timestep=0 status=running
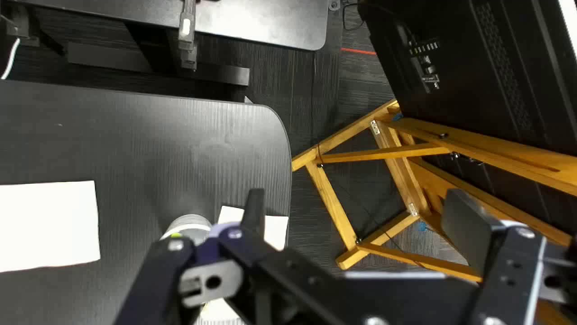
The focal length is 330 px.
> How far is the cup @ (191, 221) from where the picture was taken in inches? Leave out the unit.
16.1
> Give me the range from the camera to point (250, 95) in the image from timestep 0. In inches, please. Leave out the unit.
54.1
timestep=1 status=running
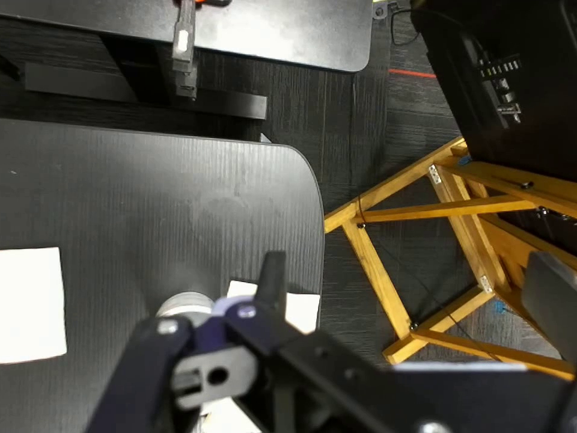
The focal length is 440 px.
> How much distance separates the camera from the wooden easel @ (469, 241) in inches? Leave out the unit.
61.0
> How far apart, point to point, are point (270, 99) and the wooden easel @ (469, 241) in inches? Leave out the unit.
33.7
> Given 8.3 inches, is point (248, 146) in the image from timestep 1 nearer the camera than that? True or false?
false
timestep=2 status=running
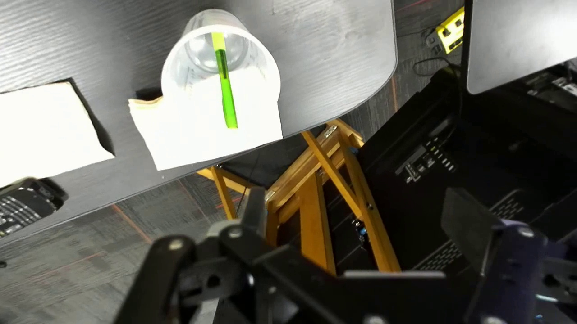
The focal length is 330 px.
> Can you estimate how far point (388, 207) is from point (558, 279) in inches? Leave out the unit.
35.5
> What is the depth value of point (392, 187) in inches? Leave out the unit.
40.6
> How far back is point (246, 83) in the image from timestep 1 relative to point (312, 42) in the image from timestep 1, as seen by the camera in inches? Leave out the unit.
34.7
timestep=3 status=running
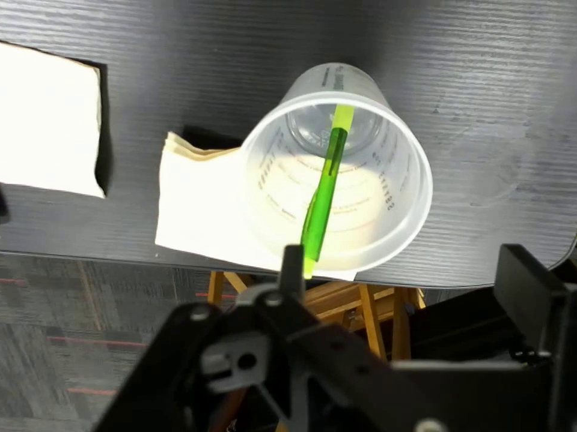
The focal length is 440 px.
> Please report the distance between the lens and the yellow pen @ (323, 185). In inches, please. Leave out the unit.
9.5
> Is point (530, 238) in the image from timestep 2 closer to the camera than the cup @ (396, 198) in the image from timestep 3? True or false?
true
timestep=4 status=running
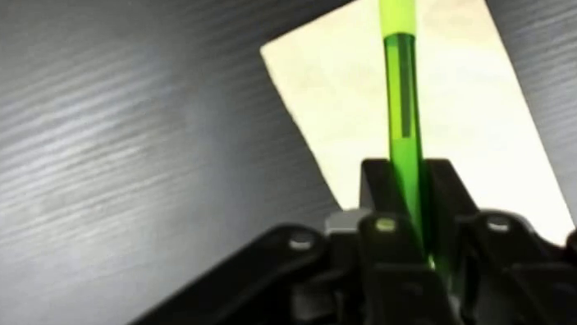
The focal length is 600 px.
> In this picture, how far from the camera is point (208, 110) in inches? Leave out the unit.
12.3
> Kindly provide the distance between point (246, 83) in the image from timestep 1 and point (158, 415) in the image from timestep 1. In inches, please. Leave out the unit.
53.2
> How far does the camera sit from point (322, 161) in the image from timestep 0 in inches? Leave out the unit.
53.8
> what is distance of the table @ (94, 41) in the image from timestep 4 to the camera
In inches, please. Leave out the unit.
12.1
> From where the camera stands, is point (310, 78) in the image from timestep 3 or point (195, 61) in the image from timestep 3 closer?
point (310, 78) in the image from timestep 3
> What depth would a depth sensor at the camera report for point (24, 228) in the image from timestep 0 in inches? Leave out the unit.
16.4
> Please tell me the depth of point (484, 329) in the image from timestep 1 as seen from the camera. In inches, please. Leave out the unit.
63.6
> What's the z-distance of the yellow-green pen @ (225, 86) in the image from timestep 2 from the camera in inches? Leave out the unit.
11.7
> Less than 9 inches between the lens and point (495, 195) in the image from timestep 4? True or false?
false
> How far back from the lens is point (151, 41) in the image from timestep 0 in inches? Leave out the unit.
31.0
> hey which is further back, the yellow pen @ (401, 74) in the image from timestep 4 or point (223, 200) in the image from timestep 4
point (223, 200) in the image from timestep 4
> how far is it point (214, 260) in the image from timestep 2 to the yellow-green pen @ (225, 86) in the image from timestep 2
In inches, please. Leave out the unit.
8.5
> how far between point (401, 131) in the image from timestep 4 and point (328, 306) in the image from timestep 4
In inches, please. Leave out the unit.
2.4
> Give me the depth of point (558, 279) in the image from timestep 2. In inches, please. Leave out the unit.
4.4
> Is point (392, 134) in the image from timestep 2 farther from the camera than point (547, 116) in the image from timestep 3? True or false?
true
